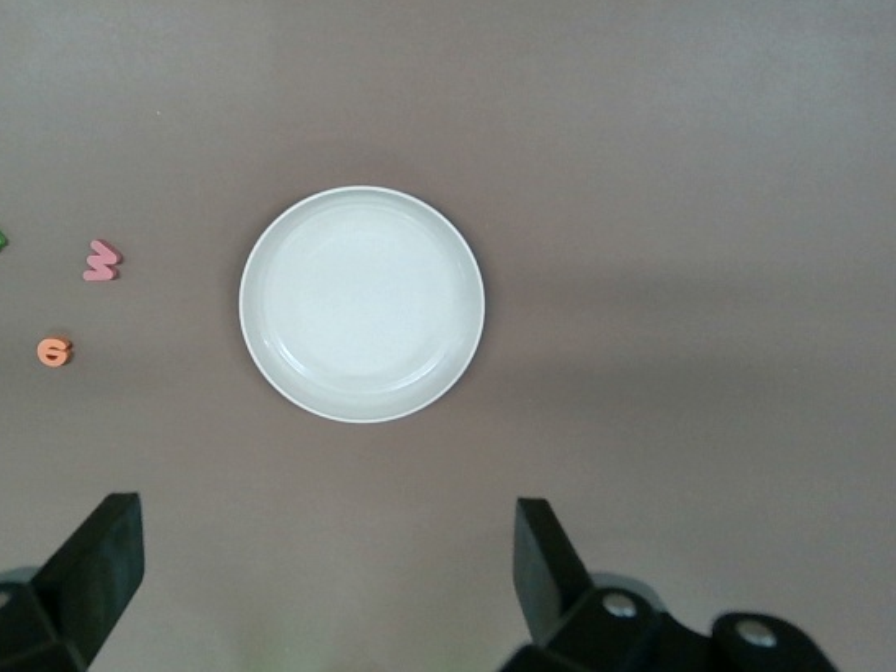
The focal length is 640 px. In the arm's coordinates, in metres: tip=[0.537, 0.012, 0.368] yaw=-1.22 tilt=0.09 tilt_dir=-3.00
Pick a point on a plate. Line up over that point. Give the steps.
Plate: at (362, 290)
Going straight down, the gripper lands at: (366, 262)
Offset right in the image ≈ -0.004 m
Offset up in the image ≈ -0.024 m
Image right, in the arm's axes = (cos(yaw), sin(yaw)) = (cos(-1.22), sin(-1.22)) = (0.344, -0.939)
Image up, in the arm's axes = (-sin(yaw), cos(yaw)) = (0.939, 0.344)
Move = offset right * image right + offset up * image up = -0.004 * (0.344, -0.939) + (-0.024) * (0.939, 0.344) = (-0.024, -0.004) m
New position = tip + move = (0.537, 0.012) + (-0.024, -0.004) = (0.513, 0.008) m
Length of the move = sqrt((-0.024)^2 + (-0.004)^2) = 0.024 m
Lined up before moving (within 0.02 m)? 0.024 >= 0.02, so no
